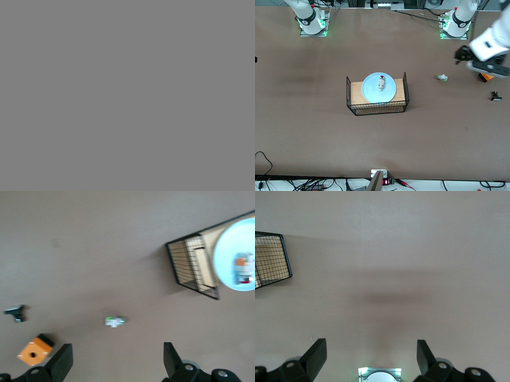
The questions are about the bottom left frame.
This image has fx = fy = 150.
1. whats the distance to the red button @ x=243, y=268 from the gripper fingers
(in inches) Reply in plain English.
Measured at the fingertips, my distance to the red button @ x=243, y=268 is 15 in.
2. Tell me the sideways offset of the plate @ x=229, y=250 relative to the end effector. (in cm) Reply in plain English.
The lateral shift required before the jaws line up with the plate @ x=229, y=250 is 28 cm to the right.
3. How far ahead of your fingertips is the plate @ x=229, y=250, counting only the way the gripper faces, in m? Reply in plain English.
The plate @ x=229, y=250 lies ahead of the gripper tips, along the gripper axis, by 0.25 m.
